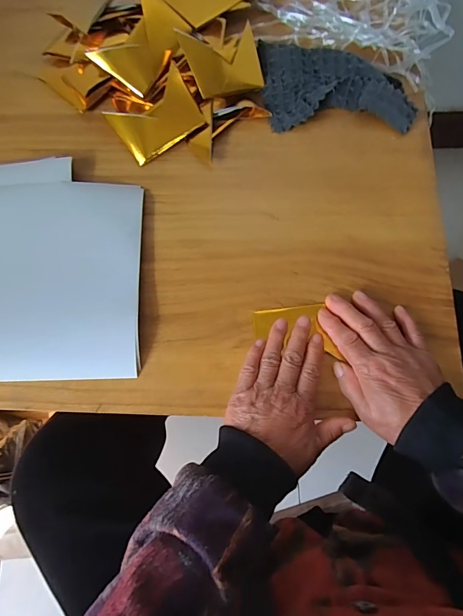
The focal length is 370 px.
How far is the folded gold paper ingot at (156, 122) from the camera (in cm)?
43.3
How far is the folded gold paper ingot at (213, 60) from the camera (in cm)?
42.8
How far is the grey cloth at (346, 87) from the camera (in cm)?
45.0
